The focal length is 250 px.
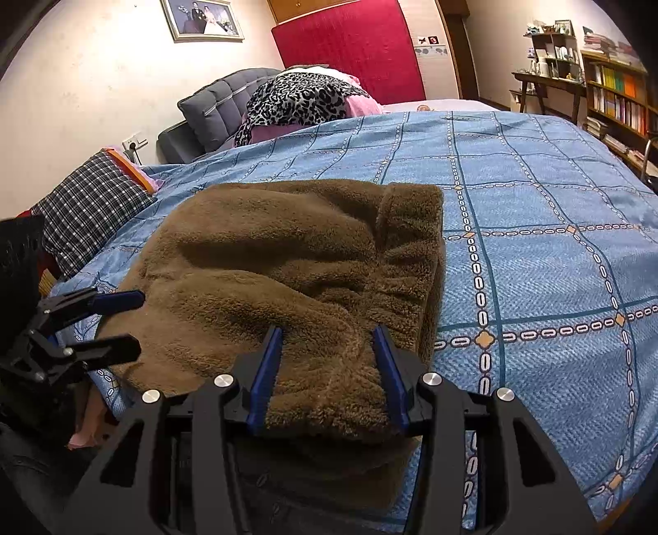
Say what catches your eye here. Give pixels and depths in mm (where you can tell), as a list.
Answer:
- leopard-print cloth [300, 99]: 975 mm
- plaid pillow [91, 206]
- grey headboard [218, 103]: 1288 mm

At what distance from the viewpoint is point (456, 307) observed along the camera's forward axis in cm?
15.7

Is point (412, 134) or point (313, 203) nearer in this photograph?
point (313, 203)

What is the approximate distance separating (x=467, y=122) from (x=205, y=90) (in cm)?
154.6

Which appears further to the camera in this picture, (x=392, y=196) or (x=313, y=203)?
(x=313, y=203)

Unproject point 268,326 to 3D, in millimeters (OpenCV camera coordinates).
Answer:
(-30, 29, 124)

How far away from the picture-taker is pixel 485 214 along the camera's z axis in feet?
0.796

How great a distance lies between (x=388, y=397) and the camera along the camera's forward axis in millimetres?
80

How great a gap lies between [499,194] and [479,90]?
20.133 ft

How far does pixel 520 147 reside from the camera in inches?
13.95

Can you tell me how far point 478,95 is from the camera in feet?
13.046

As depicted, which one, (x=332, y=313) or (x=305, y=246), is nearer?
(x=332, y=313)

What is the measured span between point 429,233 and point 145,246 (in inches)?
10.59

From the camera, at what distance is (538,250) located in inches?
6.72

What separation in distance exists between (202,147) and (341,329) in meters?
1.687

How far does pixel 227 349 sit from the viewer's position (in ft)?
0.392

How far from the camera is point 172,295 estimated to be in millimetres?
153

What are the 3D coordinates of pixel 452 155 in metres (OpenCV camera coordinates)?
(0.232, -0.209, 0.391)
